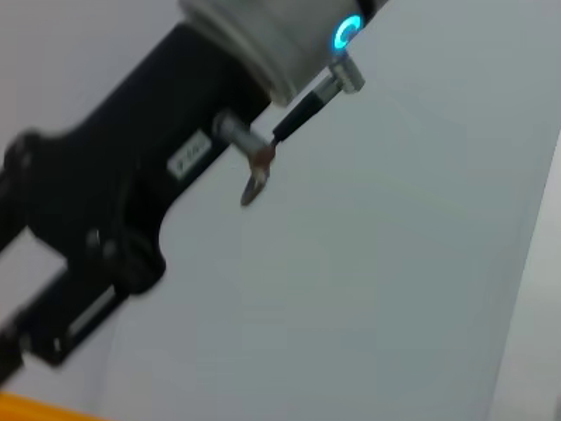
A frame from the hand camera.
Need depth of the surface at 473,24 from the camera. (in centimetres) 91.4 centimeters.
How far away does the surface at 23,297 sit from the point where this was shot? (in centimetres) 71.7 centimeters.
Please estimate how far the surface at 131,383 lies from the surface at 23,297. (in centimetres) 22.6 centimeters.
does the surface at 325,397 sit further than 210 centimeters away from the lens Nope.
Not the pixel distance, the real one: how far is the surface at 473,24 from the surface at 357,110? (in centimetres) 15.0 centimeters.
Can you tell if the surface at 353,330 is more than 59 centimeters away from the camera? Yep.
how far away is the surface at 131,383 from the camera in this shot
(in centimetres) 90.5 centimeters.
i need the depth for the surface at 314,290
(in centimetres) 89.8 centimeters.
